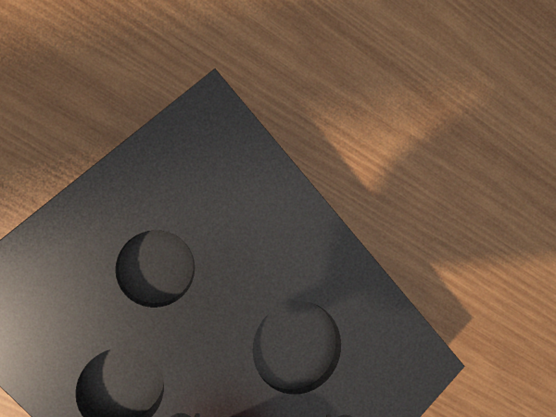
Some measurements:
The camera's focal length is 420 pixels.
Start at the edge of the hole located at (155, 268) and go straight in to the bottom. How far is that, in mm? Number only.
12

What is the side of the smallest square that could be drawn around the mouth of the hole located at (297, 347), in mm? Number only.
42

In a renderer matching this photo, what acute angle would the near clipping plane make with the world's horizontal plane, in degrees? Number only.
15

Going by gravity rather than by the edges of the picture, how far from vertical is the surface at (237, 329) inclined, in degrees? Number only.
90

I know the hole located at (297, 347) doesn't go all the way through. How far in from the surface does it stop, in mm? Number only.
6

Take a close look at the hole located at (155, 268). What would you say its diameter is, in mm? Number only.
33

